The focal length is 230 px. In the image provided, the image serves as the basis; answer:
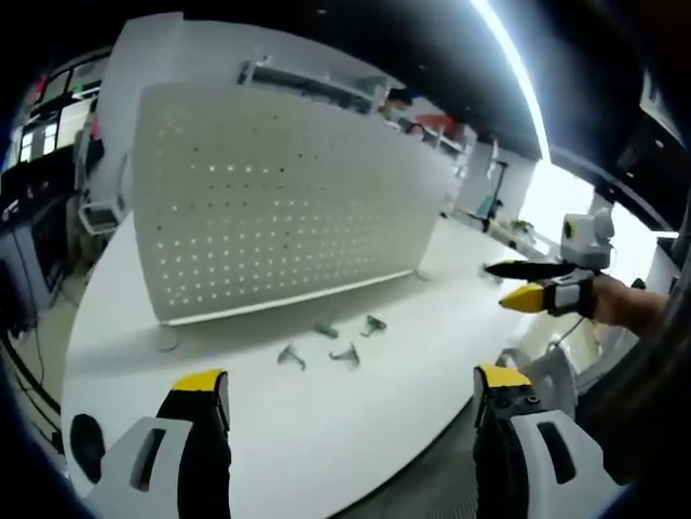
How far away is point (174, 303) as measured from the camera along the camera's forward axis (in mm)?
287

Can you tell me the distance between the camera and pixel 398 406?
0.956ft

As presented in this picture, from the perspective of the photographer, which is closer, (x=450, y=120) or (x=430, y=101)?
(x=430, y=101)

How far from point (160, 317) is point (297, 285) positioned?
0.271 metres

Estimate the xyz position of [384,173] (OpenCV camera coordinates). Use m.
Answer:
(0.072, -0.181, 0.428)

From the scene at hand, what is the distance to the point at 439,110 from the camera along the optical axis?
11.540 ft

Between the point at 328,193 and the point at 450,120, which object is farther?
the point at 450,120

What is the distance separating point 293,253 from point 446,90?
4.112 meters

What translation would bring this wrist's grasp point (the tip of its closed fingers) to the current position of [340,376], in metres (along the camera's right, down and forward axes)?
(-0.010, 0.121, 0.197)

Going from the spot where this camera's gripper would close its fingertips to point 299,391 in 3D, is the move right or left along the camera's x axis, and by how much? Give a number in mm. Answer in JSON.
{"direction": "left", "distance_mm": 66}

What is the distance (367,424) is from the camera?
0.256m

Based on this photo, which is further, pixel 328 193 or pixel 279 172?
pixel 328 193

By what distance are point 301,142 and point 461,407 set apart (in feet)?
1.610

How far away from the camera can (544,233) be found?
3614 millimetres

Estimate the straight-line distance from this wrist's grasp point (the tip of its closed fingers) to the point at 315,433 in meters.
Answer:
0.197

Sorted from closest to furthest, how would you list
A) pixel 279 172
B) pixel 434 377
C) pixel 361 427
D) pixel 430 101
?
pixel 361 427
pixel 279 172
pixel 434 377
pixel 430 101

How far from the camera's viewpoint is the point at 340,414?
26.3cm

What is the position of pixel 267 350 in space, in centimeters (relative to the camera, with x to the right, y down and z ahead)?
(-12.9, 13.6, 32.9)

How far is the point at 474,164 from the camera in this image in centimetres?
433.5

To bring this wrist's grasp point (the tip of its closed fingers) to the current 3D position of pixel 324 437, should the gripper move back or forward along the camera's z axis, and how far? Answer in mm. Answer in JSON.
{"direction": "forward", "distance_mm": 103}

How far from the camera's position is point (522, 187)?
389.0 cm

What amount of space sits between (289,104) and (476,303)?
69.4cm

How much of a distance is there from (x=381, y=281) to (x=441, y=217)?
140.0cm

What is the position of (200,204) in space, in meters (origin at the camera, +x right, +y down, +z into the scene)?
(-0.199, -0.080, 0.253)

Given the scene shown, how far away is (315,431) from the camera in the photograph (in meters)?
0.232

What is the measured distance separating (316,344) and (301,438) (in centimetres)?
17.1

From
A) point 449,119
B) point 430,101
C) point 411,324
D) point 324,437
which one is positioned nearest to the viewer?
point 324,437
